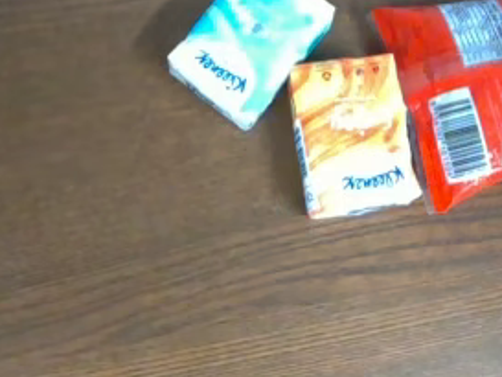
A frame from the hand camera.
how wide would u say the small orange snack packet near (346, 91) is
No need to be exact.
roughly 5 cm
Give the depth of the barcode near (453, 107) relative to the camera. No need to be exact.
29 cm, roughly.
What would a ruler say the small orange snack packet near (346, 91) is, lengthwise? No need to be exact.
I'd say 8 cm.
